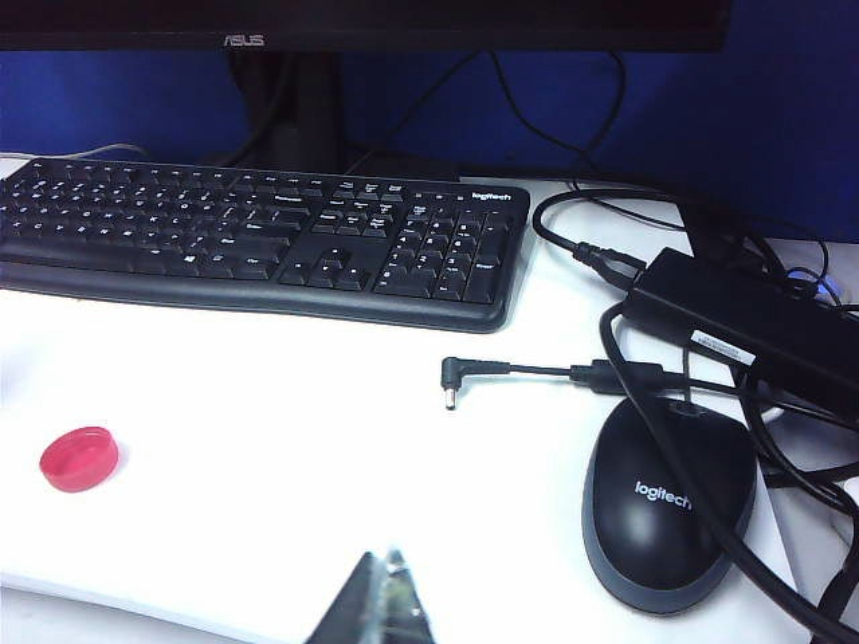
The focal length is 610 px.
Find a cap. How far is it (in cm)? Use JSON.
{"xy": [78, 458], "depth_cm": 29.2}
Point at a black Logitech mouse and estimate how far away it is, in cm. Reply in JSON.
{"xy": [667, 501], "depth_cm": 22.7}
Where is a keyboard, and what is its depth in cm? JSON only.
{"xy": [255, 235], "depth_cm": 43.6}
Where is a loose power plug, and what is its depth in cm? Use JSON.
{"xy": [470, 370], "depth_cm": 33.4}
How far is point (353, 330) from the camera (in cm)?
38.6
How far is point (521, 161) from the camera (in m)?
0.61
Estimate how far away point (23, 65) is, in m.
0.62
